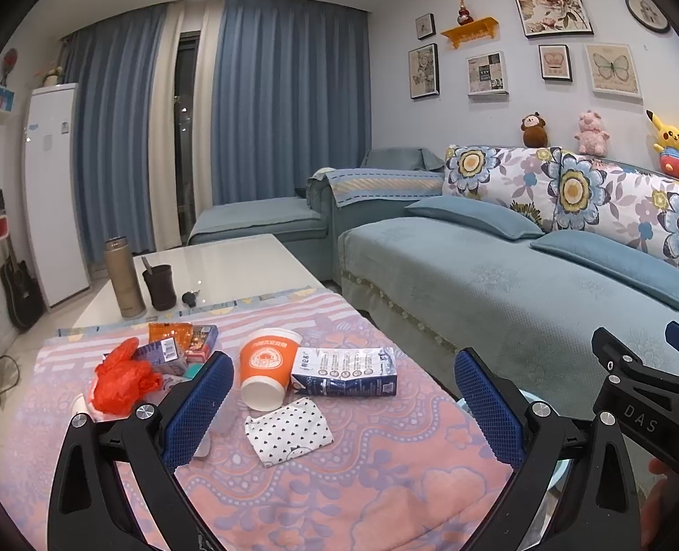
Prompt: Determine whether the dotted white napkin at 289,431 is located at a distance greater than 0.53 meters from the camera.
Response: no

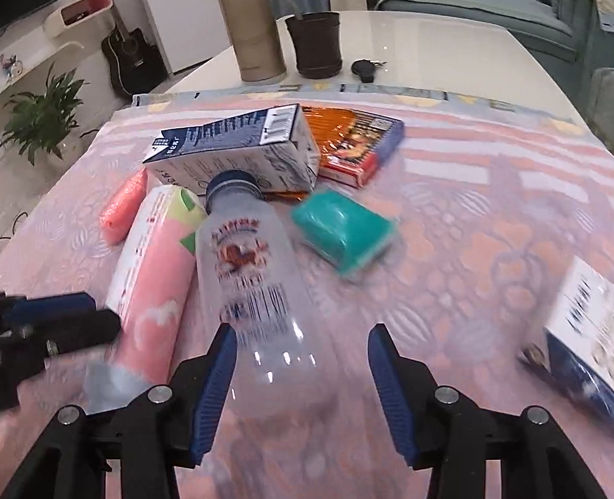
Prompt: Determine whether the orange snack box at 358,141 is located at a distance greater than 0.6 meters from the camera.
Response: no

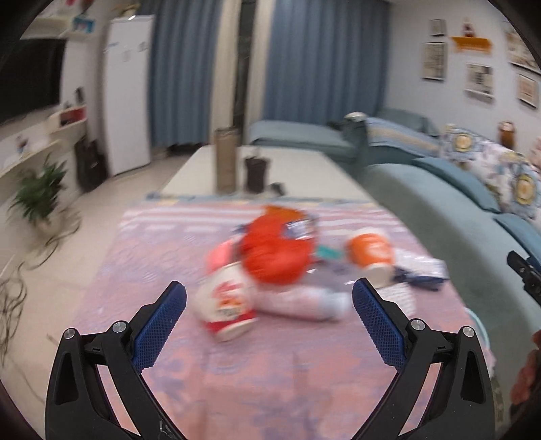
Prompt: Determine whether the pink patterned cloth at 257,372 is located at a distance greater than 0.16 meters from the camera.
Response: yes

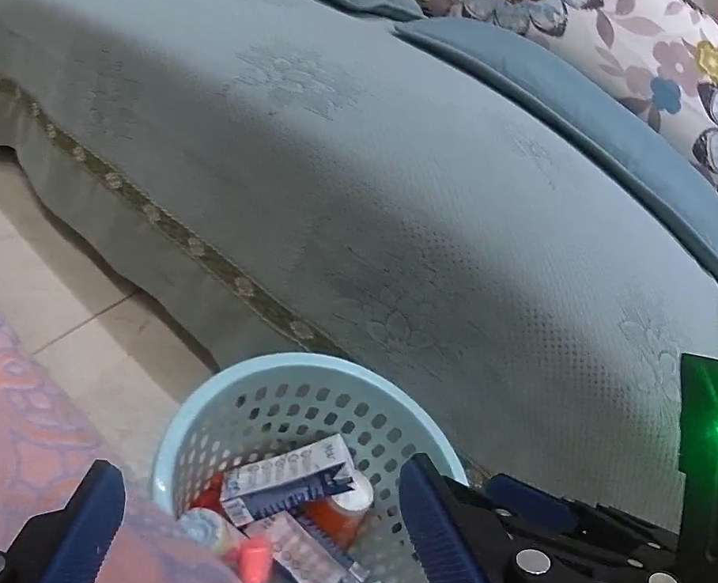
Prompt: Determine whether the carton at 288,484 is located at a distance greater than 0.3 meters from the camera.
Response: yes

